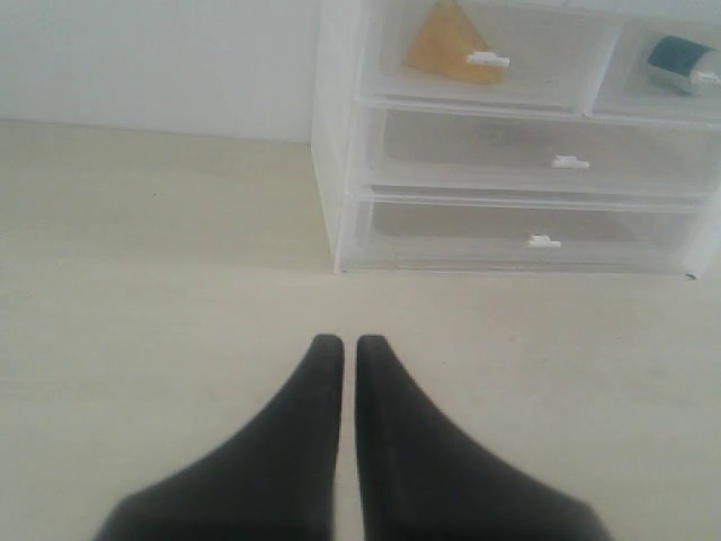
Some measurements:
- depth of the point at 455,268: 0.495 meters
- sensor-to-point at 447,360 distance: 0.397 meters
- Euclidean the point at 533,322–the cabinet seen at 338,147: 0.212 meters
